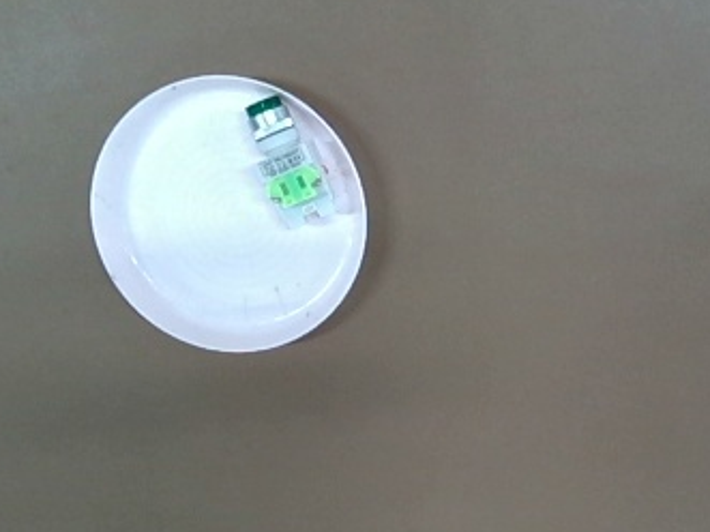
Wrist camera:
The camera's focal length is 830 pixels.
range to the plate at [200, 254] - 57 centimeters
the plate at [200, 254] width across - 18 centimeters
